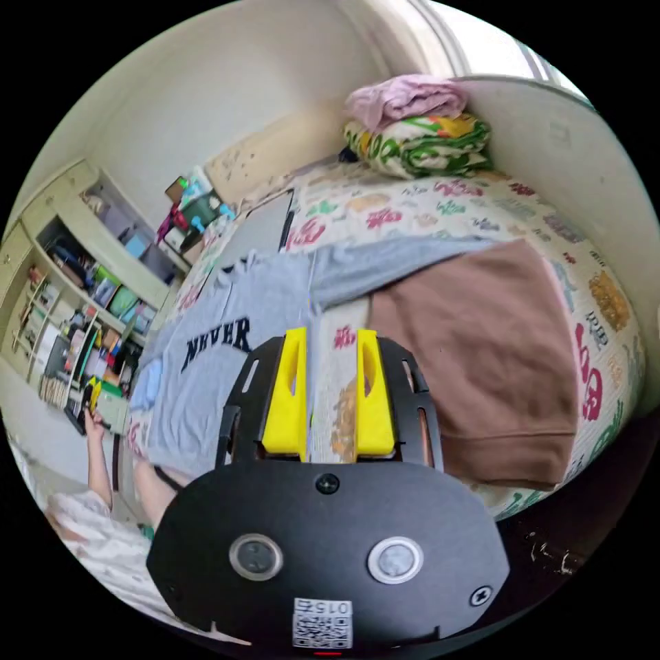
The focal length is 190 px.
How far into the scene is pixel 499,366, counting from the camera, in millimeters?
206 mm
what is distance of the brown garment at 481,357 to the camera
(Unit: millimeters)
228 mm
Depth of pixel 166,306 from the viewer, in millimeters?
2299 mm
Check which of pixel 224,175 and the gray hoodie at 220,323 is farther from the camera.
pixel 224,175
How far does the camera sit from pixel 467,215, in millimeters?
501 mm
